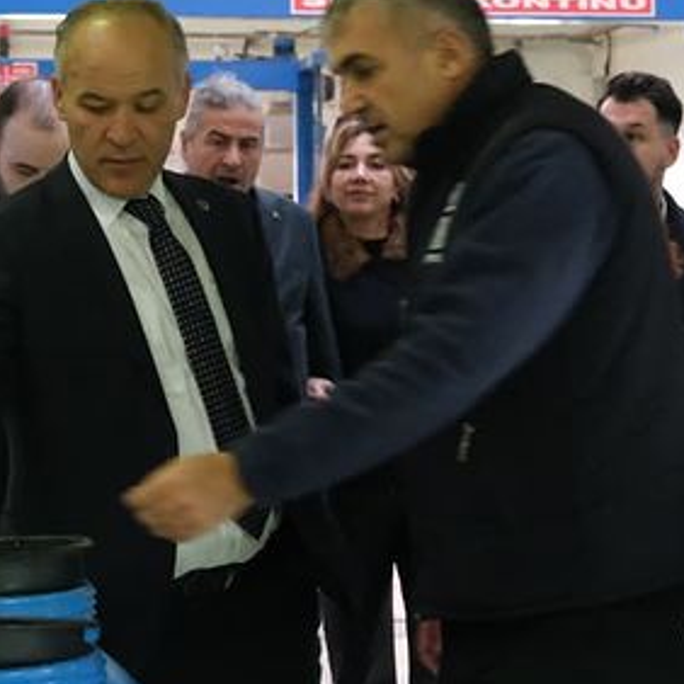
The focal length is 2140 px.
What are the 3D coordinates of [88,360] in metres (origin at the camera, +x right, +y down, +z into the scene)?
(-0.30, 0.02, 2.49)

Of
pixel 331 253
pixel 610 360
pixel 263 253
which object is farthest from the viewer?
pixel 331 253

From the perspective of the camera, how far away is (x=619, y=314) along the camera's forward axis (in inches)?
89.9

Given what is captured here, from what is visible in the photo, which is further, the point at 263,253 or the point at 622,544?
the point at 263,253

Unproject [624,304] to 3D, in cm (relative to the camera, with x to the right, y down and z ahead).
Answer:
(30, -4, 229)

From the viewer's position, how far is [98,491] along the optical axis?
2457 millimetres

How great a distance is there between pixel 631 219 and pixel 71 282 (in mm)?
671

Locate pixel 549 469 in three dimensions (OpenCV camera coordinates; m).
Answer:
(0.22, 0.14, 2.27)

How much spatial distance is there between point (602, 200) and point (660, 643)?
0.50m

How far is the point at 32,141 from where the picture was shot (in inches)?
151

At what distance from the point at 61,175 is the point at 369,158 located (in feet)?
5.34

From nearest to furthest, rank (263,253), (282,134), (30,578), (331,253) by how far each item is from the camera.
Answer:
(30,578), (263,253), (331,253), (282,134)

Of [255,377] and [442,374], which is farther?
[255,377]

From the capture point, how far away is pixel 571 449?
227 centimetres

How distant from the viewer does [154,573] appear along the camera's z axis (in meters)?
2.42

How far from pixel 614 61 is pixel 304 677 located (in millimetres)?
15332

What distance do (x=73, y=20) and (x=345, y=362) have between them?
1.78 meters

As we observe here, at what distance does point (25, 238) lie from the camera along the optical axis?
2.54m

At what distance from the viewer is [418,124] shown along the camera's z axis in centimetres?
241

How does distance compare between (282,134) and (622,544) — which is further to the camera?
(282,134)

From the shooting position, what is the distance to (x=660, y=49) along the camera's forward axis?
1679 cm

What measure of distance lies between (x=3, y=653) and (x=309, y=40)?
15513 mm

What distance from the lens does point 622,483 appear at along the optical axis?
2.28 metres
